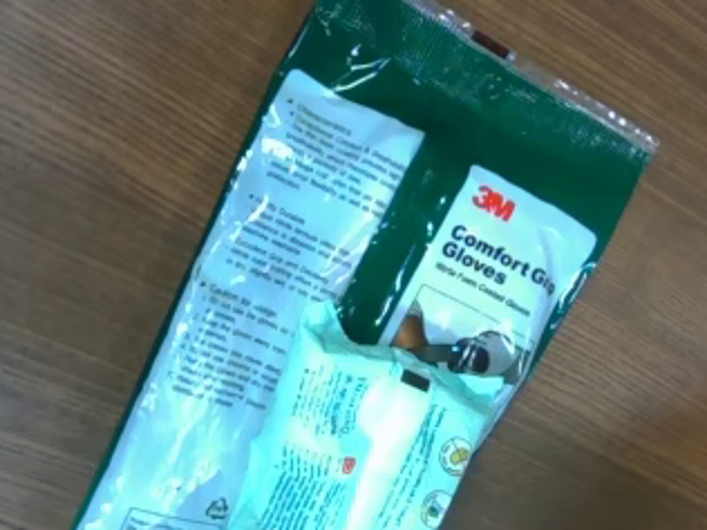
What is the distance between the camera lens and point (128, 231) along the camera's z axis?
0.256 m

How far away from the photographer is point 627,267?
0.951 feet

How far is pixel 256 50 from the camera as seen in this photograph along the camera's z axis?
0.258 m

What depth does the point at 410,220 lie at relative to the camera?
0.257 m

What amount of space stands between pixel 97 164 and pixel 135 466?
0.102 metres

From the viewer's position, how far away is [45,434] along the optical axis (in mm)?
259

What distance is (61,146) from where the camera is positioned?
25.0cm

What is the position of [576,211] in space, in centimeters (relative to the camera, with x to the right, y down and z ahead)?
(8.4, -2.0, 26.8)

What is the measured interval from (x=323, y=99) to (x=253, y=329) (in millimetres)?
81

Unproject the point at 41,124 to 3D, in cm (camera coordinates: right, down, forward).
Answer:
(-10.2, -4.6, 24.9)

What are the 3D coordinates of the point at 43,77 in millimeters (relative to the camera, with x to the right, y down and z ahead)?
(-100, -61, 248)

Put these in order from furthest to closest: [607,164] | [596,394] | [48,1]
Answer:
[596,394] > [607,164] > [48,1]

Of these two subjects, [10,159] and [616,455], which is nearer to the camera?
[10,159]

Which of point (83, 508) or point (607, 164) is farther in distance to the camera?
point (607, 164)

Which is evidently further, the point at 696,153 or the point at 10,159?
the point at 696,153

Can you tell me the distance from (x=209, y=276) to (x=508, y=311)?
0.355 ft

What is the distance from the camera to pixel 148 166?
10.06 inches

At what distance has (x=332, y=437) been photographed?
0.234 meters

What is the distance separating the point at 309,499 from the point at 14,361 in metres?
0.111

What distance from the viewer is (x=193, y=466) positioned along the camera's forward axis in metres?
0.250

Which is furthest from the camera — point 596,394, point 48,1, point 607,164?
point 596,394

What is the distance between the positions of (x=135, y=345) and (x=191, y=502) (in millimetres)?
58
